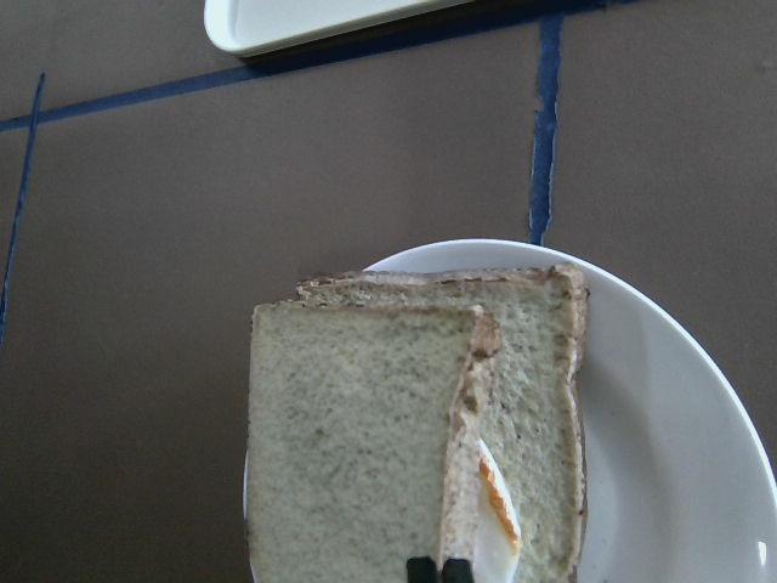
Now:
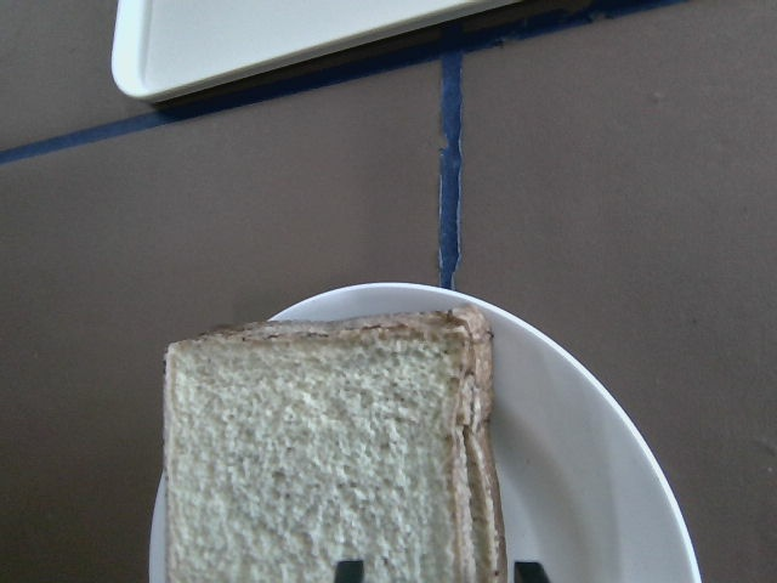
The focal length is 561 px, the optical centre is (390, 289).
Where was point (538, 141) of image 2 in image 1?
[637, 106]
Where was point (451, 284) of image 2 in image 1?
[540, 244]
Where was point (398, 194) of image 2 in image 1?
[490, 155]
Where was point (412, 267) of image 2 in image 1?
[500, 226]
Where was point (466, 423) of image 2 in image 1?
[563, 373]
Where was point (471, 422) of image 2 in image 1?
[567, 372]
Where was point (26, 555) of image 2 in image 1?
[116, 478]
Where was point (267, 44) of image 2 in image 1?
[360, 1]
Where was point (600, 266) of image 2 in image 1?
[694, 232]
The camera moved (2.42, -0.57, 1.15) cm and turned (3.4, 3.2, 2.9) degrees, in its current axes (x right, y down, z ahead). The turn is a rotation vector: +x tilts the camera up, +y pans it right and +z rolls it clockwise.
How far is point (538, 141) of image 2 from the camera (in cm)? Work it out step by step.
Match in image 1: (637, 106)
Lens distortion: small
Corrected for the turn = (637, 106) rotated by (-3.4, -3.2, -2.9) degrees = (588, 135)
Shift in x = 588 - 538 = 50 px
Pixels from centre = 588 - 390 = 198 px
Depth = (focal length · move right - pixels from centre · move ahead) / shift = (561 · 2.42 - 198 · 1.15) / 50 = (1357.62 - 227.7) / 50 = 1129.92 / 50 = 22.6 cm
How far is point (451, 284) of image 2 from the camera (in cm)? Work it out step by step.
Match in image 1: (540, 244)
Lens distortion: small
Corrected for the turn = (540, 244) rotated by (-3.4, -3.2, -2.9) degrees = (505, 271)
Shift in x = 505 - 451 = 54 px
Pixels from centre = 505 - 390 = 115 px
Depth = (focal length · move right - pixels from centre · move ahead) / shift = (561 · 2.42 - 115 · 1.15) / 54 = (1357.62 - 132.25) / 54 = 1225.37 / 54 = 22.7 cm
